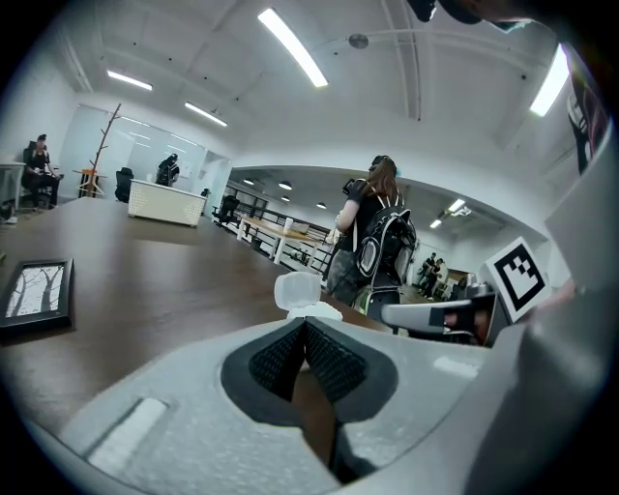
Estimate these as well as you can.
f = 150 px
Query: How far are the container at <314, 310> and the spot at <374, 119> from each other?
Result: 3.30 metres
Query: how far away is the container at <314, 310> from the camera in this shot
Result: 0.17 metres
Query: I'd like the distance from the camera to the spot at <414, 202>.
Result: 3.66 metres
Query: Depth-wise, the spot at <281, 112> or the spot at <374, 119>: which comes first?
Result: the spot at <374, 119>
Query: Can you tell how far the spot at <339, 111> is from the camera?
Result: 2.36 metres
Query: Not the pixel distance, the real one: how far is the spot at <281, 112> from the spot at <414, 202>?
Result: 4.46 metres
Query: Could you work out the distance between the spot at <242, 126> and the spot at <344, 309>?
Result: 5.81 metres
